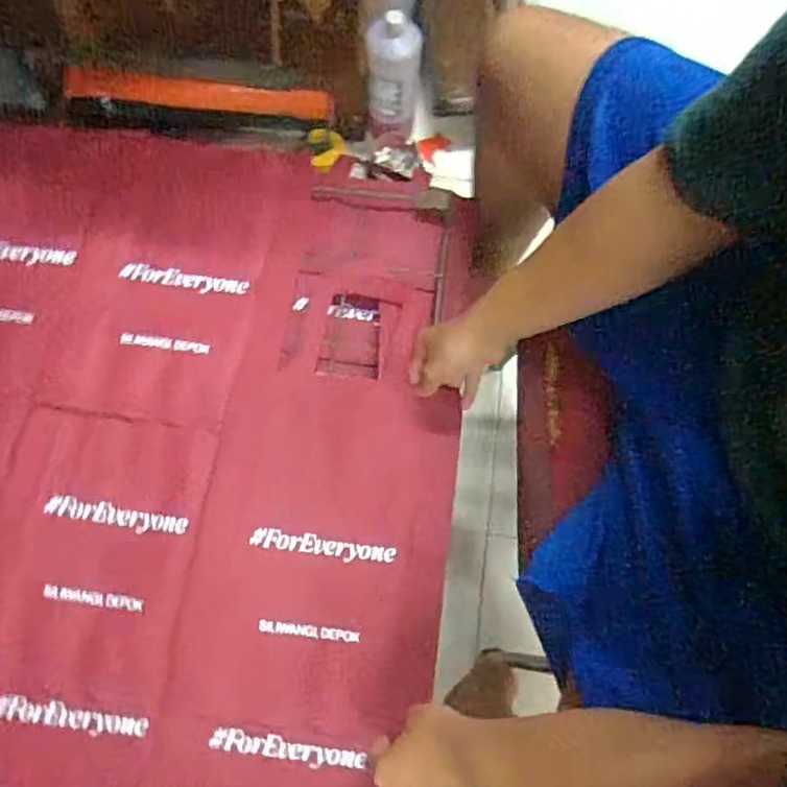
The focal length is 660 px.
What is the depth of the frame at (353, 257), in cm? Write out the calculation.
Opposite edges: (381, 191), (351, 375)
Real size ≈ 22.0 cm
Apparent size = √((381 - 351)² + (375 - 191)²) = 186 px
Depth = focal length × real size / apparent size = 660 × 22.0 / 186 = 78.1 cm
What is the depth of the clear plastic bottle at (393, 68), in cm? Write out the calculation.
Opposite edges: (390, 9), (390, 143)
Real size ≈ 21.8 cm
Apparent size = 143 - 9 = 134 px
Depth = focal length × real size / apparent size = 660 × 21.8 / 134 = 107.4 cm
